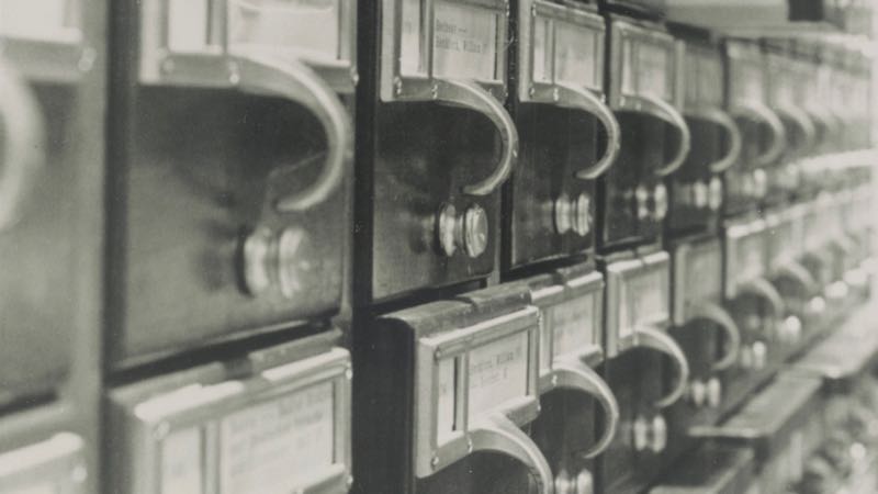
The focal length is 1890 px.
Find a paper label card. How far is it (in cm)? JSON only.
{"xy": [497, 373], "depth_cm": 78.3}
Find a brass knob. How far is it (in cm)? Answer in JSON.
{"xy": [272, 261], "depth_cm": 61.7}
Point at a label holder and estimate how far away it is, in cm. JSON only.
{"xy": [577, 358], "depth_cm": 90.8}
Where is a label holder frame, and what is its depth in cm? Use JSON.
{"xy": [459, 354], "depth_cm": 74.0}
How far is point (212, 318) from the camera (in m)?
0.601
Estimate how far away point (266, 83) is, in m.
0.594
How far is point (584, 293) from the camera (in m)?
0.917
